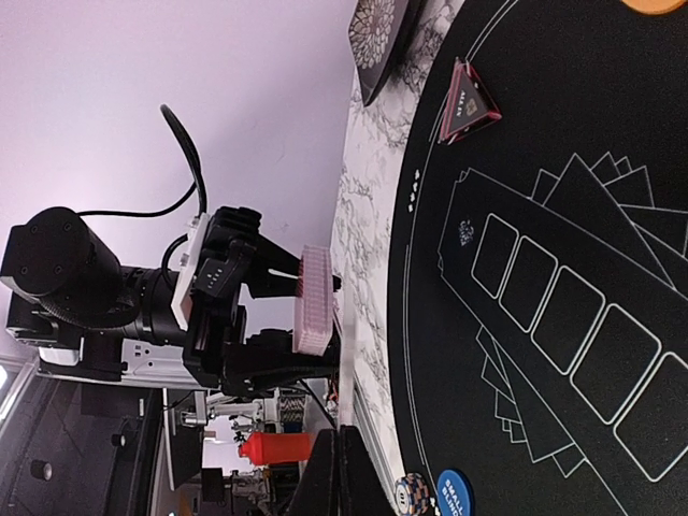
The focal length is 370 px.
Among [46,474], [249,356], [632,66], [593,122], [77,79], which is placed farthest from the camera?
[46,474]

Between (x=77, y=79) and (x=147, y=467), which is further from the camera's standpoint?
(x=147, y=467)

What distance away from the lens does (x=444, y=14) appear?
0.270 m

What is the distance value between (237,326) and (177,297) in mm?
83

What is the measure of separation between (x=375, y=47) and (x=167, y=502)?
198.48 inches

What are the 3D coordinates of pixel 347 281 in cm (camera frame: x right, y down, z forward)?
(1.9, 3.9, 56.3)

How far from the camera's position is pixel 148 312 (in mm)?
233

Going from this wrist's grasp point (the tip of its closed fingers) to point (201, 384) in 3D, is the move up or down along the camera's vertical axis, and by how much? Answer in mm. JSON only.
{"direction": "down", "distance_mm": 38}

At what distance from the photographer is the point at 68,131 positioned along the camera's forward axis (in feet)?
1.810

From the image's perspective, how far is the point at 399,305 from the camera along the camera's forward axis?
36.0 centimetres

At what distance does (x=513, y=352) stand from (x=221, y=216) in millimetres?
177

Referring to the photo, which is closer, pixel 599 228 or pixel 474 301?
pixel 599 228

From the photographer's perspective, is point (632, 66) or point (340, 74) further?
point (340, 74)

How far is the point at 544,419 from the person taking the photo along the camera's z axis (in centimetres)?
16.0

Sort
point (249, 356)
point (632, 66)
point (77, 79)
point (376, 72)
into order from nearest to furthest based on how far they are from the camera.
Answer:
1. point (632, 66)
2. point (249, 356)
3. point (376, 72)
4. point (77, 79)

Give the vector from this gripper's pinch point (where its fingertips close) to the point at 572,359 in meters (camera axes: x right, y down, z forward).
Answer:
(0.112, -0.002, 0.054)

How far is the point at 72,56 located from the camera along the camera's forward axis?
19.29 inches

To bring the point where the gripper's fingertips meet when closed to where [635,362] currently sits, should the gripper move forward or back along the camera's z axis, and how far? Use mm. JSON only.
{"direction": "forward", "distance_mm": 18}

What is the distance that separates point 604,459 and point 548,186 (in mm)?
137

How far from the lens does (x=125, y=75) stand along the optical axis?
1.748 feet

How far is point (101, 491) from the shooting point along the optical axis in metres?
3.378

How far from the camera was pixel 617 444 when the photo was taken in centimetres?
11.2

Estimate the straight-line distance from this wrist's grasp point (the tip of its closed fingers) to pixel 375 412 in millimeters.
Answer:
351

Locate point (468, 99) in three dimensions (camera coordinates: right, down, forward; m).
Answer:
(0.092, -0.108, 0.231)

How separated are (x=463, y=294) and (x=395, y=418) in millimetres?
177

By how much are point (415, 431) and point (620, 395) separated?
0.721 ft

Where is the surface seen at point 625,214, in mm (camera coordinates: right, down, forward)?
(122, -17, 123)
